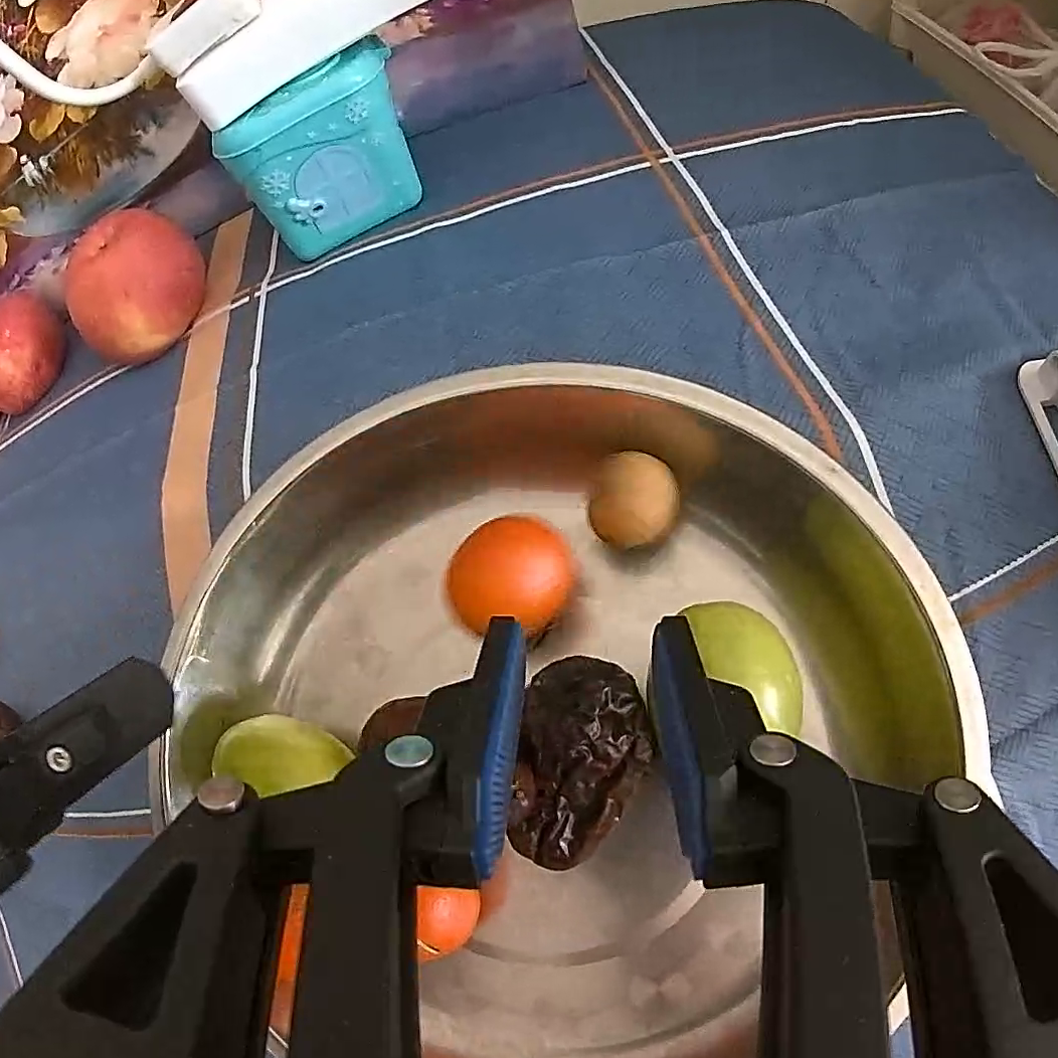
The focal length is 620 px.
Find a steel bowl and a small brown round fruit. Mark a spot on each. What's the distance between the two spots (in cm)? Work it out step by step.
Steel bowl: pixel (930, 593), depth ~ 13.2 cm
Small brown round fruit: pixel (635, 498), depth ~ 16.5 cm
Difference across the image ~ 7.4 cm
Depth difference = 16.5 - 13.2 = 3.3 cm
Total distance = sqrt(difference across the image**2 + depth difference**2) = sqrt(7.4**2 + 3.3**2) = 8.1 cm
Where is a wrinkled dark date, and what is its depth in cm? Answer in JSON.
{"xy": [580, 760], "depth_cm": 13.2}
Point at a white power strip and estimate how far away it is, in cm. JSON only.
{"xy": [304, 21], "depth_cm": 17.1}
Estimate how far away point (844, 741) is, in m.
0.146
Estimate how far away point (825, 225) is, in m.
0.225
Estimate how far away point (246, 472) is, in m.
0.205
